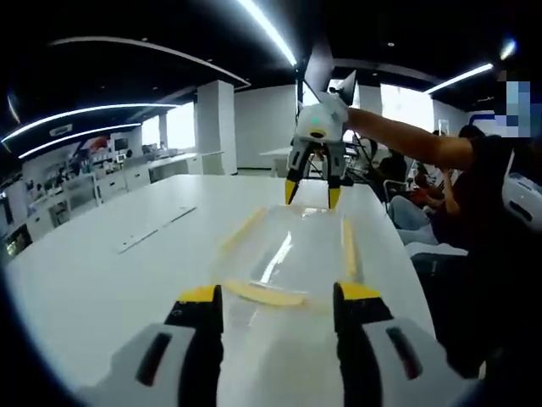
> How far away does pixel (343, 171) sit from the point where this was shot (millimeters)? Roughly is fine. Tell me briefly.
The camera is 301 mm from pixel (343, 171).
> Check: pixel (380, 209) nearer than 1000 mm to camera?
yep
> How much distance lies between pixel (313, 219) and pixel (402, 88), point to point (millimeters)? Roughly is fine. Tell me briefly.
That's roughly 5961 mm.
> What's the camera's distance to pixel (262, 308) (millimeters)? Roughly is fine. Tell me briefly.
That's 198 mm.
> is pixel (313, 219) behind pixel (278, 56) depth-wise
nope
